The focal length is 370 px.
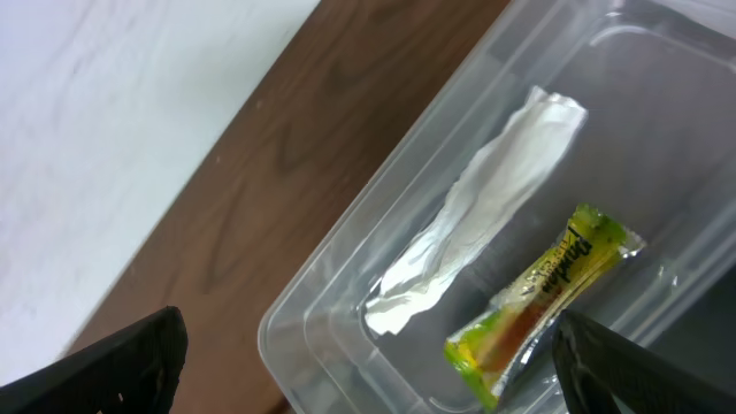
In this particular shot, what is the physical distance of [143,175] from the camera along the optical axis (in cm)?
37.1

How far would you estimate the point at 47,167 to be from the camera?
1.006 ft

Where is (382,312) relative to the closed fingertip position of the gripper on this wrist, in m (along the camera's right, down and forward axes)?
(0.013, 0.041, 0.171)

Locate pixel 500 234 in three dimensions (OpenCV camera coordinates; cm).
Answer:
(9.3, 2.0, 25.5)

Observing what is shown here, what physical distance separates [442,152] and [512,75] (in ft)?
0.205

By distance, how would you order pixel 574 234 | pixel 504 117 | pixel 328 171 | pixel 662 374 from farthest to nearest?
1. pixel 328 171
2. pixel 504 117
3. pixel 574 234
4. pixel 662 374

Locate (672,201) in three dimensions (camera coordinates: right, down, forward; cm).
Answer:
(18.2, -0.2, 21.8)

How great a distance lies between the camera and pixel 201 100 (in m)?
0.362

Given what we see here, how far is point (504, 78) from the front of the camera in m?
0.221

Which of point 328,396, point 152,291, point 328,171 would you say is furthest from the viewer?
point 152,291

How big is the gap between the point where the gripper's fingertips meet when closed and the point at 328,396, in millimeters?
132

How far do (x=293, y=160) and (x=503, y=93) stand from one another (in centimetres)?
19.9

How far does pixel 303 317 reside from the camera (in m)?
0.231

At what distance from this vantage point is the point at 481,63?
0.639 feet

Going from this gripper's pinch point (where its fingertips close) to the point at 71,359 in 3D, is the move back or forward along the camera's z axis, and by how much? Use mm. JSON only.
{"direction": "back", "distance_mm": 30}

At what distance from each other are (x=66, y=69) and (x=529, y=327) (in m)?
0.367

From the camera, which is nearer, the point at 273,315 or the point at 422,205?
the point at 273,315

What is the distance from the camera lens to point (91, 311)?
1.440 ft

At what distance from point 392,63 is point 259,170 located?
16.4 centimetres

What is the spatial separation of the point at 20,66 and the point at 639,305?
43.1cm

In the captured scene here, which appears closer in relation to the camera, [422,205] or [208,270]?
[422,205]

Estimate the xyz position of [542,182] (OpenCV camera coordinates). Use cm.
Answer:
(11.3, -1.5, 23.7)

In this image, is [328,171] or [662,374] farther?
[328,171]

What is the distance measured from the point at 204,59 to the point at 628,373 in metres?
0.369

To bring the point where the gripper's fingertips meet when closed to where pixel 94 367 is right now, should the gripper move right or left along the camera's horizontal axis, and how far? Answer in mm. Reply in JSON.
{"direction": "left", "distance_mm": 47}

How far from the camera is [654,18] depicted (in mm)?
238

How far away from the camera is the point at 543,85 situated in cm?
25.6
